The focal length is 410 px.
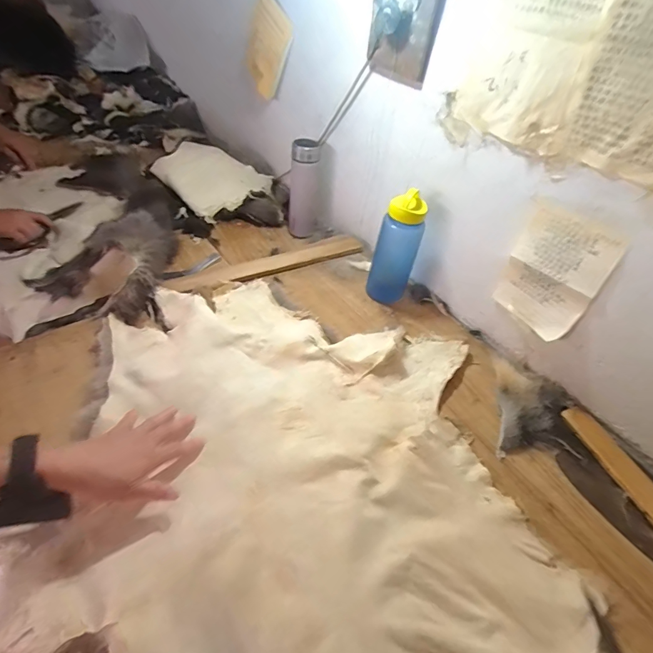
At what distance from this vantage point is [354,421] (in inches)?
24.74

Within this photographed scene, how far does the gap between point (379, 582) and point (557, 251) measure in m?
0.515

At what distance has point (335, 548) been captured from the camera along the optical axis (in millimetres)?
496

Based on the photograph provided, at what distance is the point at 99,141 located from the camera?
50.48 inches

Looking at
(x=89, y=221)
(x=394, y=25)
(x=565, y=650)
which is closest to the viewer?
(x=565, y=650)

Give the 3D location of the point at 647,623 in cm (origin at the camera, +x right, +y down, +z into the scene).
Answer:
(37.7, 34.9, 47.9)

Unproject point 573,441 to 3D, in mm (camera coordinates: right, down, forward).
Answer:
(387, 181, 639)

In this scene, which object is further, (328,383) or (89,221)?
(89,221)

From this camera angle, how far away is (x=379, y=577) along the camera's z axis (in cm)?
47.7

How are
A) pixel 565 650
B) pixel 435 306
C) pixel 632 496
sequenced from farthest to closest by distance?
1. pixel 435 306
2. pixel 632 496
3. pixel 565 650

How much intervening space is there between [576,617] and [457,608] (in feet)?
0.437

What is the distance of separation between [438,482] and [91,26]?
1.862 m

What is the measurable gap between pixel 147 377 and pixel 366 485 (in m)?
0.361

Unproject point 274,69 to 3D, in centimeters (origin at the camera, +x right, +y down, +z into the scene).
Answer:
(-12.6, -61.9, 98.3)

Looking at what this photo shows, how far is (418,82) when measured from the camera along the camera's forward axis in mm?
694

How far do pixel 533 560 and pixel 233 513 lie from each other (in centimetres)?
37.9

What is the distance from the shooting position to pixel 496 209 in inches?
26.63

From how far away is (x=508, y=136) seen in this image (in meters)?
0.600

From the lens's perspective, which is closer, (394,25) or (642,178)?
(642,178)

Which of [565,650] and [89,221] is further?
[89,221]

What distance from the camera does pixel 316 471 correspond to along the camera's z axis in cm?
56.2

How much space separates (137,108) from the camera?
4.709ft

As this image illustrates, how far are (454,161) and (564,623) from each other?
0.656 metres
